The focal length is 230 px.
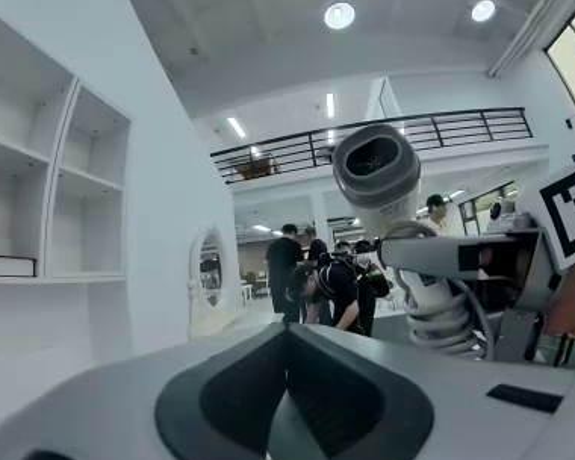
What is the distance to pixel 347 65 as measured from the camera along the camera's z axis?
4115 millimetres

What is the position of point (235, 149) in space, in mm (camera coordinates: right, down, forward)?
(-1117, -1729, 4628)

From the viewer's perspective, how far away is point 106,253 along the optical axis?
27.63 inches

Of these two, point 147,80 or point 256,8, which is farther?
point 256,8

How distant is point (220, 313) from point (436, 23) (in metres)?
6.884

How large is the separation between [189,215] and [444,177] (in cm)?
476.0

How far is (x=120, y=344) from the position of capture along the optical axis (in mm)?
674

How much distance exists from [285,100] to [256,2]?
2.188 meters

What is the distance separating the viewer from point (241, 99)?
4475 millimetres

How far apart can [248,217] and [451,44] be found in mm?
6394

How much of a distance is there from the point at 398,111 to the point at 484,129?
1.962 m

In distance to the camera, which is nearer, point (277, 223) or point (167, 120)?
point (167, 120)

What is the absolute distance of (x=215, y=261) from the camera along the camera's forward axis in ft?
6.416

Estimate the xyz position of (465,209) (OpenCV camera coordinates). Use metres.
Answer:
(5.719, -0.580, 6.310)

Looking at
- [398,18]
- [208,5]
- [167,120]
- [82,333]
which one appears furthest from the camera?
[398,18]

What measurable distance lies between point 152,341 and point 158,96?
1.542 m

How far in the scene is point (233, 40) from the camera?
391.8 cm

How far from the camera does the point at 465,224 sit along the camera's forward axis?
6.323m

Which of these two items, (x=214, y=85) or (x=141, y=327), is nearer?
(x=141, y=327)

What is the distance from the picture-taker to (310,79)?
425.5 centimetres

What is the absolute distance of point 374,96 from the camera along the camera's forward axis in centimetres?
489.8

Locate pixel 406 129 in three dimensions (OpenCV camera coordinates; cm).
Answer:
(247.4, -205.4, 417.8)

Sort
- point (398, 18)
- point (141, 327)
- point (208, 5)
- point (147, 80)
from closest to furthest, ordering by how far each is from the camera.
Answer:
point (141, 327) < point (147, 80) < point (208, 5) < point (398, 18)
